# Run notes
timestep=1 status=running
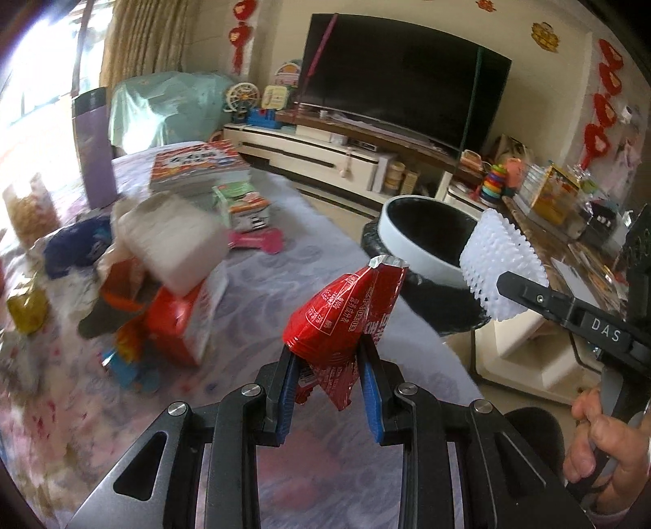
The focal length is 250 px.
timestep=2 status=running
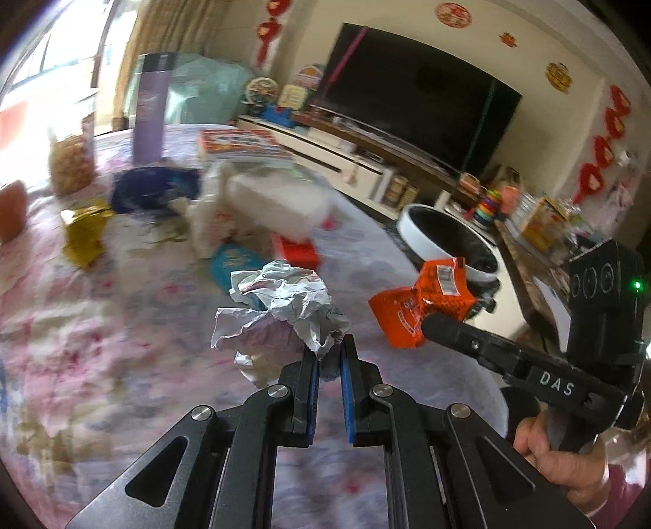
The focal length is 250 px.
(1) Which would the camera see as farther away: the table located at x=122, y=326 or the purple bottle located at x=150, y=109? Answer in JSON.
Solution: {"estimate": "purple bottle"}
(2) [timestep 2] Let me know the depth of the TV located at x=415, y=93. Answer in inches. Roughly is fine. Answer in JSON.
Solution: {"estimate_in": 45}
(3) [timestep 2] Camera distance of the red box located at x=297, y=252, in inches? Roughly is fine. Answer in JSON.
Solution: {"estimate_in": 8}
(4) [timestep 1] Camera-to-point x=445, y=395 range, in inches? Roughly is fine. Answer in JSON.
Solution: {"estimate_in": 6}
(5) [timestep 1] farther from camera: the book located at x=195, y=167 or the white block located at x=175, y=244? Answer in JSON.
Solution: {"estimate": "book"}
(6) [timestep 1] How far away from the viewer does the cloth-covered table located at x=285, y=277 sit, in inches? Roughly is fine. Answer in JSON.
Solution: {"estimate_in": 9}
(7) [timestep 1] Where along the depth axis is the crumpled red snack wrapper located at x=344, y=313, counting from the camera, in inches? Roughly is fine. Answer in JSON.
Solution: {"estimate_in": 4}
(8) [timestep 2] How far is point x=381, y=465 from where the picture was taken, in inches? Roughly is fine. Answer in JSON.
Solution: {"estimate_in": 6}
